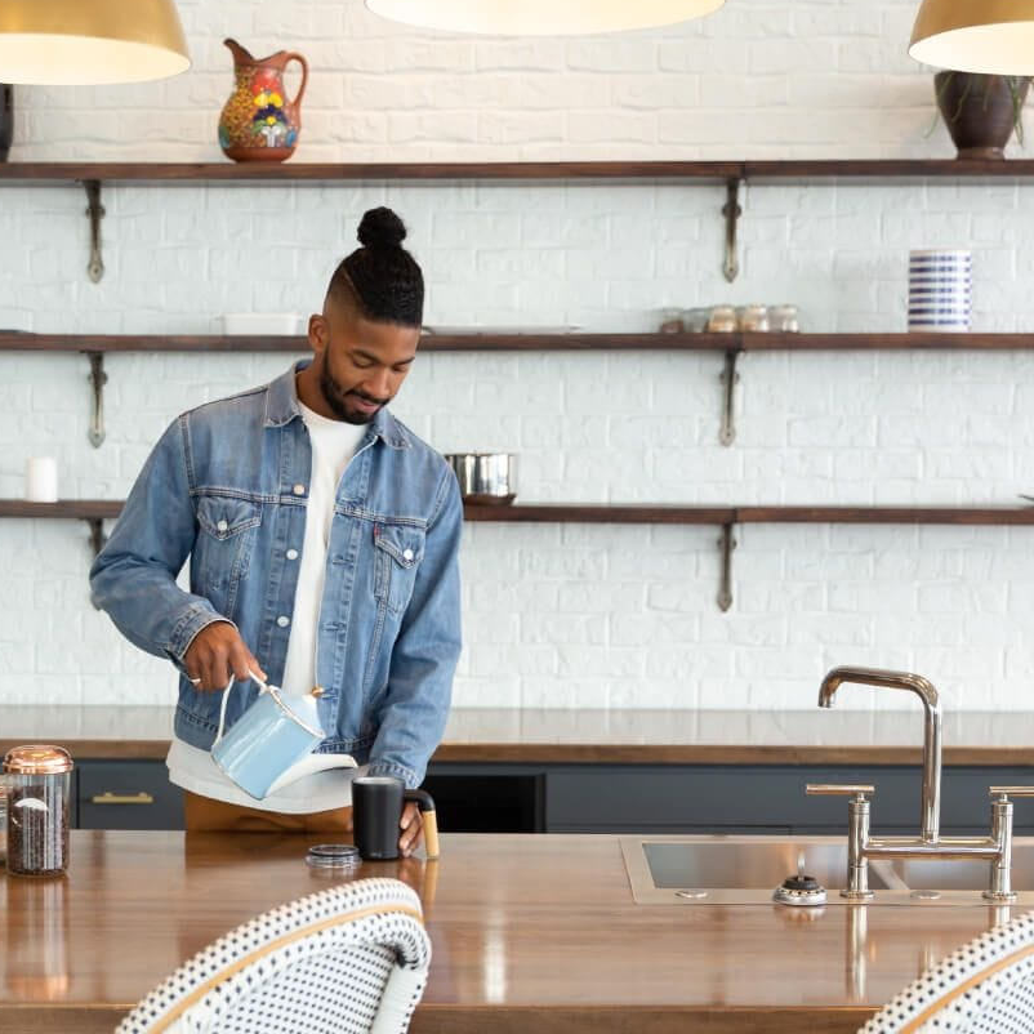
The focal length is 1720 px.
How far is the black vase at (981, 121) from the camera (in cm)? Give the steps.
Endpoints: (933, 89), (1030, 89)
Actual size: about 21.5 cm
Size in pixels = 1030 - 933 = 97 px
Distance = focal length * actual size / size in pixels = 1720 * 21.5 / 97 = 381.2 cm
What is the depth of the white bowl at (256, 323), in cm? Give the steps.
Endpoints: (218, 324), (304, 324)
Actual size: about 19.4 cm
Size in pixels = 304 - 218 = 86 px
Distance = focal length * actual size / size in pixels = 1720 * 19.4 / 86 = 388.0 cm
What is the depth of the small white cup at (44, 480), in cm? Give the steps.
Endpoints: (42, 457), (42, 502)
Actual size: about 10.4 cm
Size in pixels = 502 - 457 = 45 px
Distance = focal length * actual size / size in pixels = 1720 * 10.4 / 45 = 397.5 cm
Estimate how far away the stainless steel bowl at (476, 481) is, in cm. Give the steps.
Endpoints: (445, 458), (514, 458)
Actual size: about 15.4 cm
Size in pixels = 514 - 445 = 69 px
Distance = focal length * actual size / size in pixels = 1720 * 15.4 / 69 = 383.9 cm
